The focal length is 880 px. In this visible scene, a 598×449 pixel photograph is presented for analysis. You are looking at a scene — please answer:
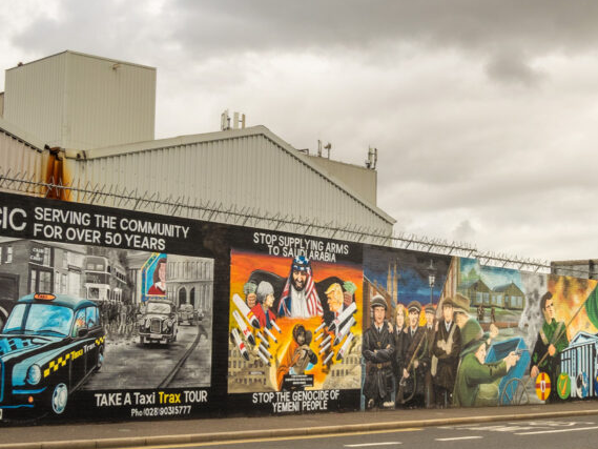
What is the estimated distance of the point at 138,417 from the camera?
17.6 m

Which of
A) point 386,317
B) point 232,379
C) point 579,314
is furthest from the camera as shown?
point 579,314

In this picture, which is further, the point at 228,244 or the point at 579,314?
the point at 579,314

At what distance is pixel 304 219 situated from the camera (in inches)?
1099

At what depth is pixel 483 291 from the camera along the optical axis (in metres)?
26.1

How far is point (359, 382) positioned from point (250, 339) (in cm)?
381

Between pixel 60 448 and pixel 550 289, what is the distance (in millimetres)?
19225

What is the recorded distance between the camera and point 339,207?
2952cm

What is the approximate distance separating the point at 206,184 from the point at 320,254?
5362 millimetres

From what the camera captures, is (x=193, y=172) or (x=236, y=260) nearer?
(x=236, y=260)

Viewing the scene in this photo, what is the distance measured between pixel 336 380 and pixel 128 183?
24.7 ft

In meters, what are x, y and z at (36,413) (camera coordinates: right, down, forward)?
(-4.84, 3.49, 16.22)

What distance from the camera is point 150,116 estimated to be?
89.3 feet

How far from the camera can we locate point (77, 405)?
16774 mm

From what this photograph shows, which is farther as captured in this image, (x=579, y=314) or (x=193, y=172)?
(x=579, y=314)

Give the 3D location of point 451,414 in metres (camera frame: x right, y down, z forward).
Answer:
(3.82, 4.77, 22.15)

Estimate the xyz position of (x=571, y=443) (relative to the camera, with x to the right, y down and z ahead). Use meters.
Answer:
(5.09, 4.09, 16.52)

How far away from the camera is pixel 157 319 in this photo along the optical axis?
1829cm

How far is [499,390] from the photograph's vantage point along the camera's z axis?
26476mm

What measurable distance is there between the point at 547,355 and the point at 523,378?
1.47 metres

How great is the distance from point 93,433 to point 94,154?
9441mm

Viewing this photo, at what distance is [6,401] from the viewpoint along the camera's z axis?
52.0 feet

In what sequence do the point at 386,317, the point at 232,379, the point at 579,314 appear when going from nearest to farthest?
the point at 232,379 < the point at 386,317 < the point at 579,314
